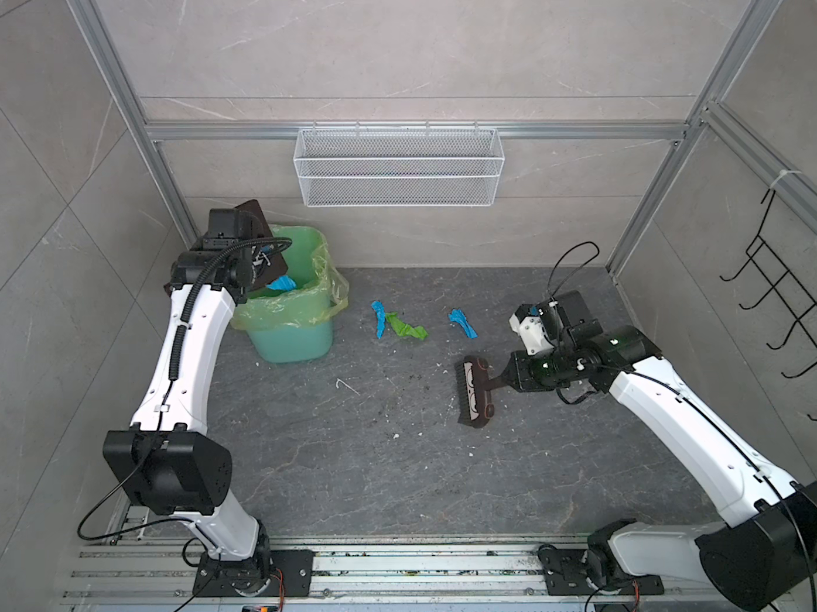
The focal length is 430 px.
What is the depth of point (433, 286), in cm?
119.9
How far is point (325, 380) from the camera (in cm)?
100.9
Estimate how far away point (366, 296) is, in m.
1.181
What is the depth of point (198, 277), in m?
0.513
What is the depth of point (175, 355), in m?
0.468
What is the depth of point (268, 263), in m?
0.739
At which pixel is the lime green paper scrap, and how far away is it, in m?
(416, 331), 1.069 m
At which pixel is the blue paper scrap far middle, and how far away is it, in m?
(457, 315), 1.107 m
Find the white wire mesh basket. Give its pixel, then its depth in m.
(333, 168), 0.913 m
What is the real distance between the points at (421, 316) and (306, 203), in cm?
41.1
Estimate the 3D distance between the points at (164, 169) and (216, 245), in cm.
53.8
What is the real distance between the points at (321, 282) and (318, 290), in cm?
2.0
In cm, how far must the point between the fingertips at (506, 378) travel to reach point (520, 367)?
10.9
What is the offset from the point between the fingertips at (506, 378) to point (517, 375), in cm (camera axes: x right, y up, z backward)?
-1.2, 2.2, 10.7
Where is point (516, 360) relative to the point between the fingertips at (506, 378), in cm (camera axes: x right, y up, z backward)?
-1.1, 4.7, 10.1
